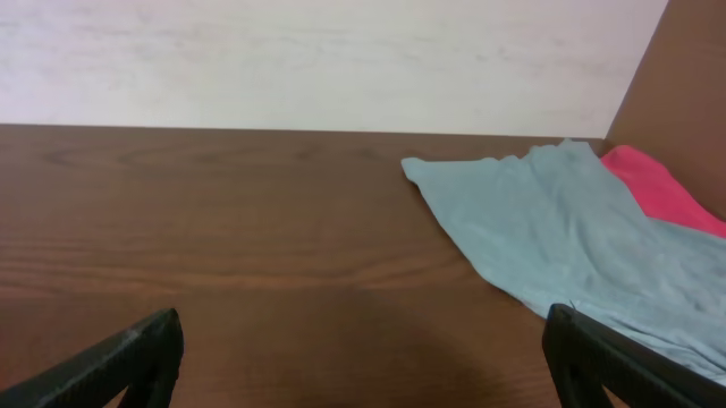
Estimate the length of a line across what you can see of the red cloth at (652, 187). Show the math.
Real size ≈ 15.5 cm
Opposite edges: (611, 149), (698, 230)
Apparent size = √((698 - 611)² + (230 - 149)²) = 119 px
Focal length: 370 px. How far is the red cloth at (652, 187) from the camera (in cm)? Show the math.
Depth = focal length × real size / apparent size = 370 × 15.5 / 119 = 48.2 cm
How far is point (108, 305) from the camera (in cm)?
28.9
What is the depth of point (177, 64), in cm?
52.0
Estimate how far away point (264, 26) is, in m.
0.50
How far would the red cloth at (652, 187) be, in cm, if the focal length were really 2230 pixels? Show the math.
Depth = focal length × real size / apparent size = 2230 × 15.5 / 119 = 290.5 cm
